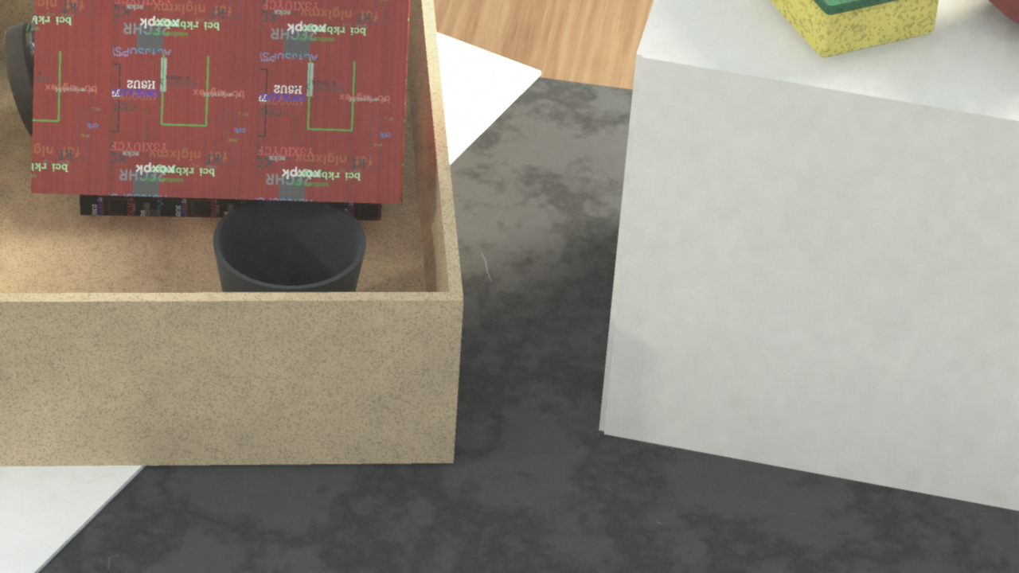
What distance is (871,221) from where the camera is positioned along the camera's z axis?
1.755 metres

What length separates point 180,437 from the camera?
1829mm

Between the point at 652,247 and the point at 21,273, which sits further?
the point at 21,273

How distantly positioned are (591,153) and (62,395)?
1.464 feet

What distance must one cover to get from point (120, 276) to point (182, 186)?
0.131m

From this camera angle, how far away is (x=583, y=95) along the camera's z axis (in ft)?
7.049

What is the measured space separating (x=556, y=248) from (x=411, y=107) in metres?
0.159

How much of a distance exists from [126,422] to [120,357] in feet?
0.157

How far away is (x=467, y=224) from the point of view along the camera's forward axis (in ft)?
6.673

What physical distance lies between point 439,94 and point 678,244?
0.213 metres

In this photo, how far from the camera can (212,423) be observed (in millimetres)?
1825

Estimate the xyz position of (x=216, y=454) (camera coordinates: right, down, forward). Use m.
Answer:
(-0.166, 0.095, 1.839)

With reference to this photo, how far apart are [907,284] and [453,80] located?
47.1cm

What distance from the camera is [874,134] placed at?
171.9cm

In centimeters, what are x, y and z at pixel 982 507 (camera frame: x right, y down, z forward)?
(27.0, 12.6, 185.8)

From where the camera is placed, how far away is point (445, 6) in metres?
3.347

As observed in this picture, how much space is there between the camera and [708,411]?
1.861 metres

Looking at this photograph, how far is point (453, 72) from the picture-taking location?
2.156m

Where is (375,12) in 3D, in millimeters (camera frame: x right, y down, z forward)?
(-76, -156, 1855)

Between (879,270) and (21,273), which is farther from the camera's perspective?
(21,273)
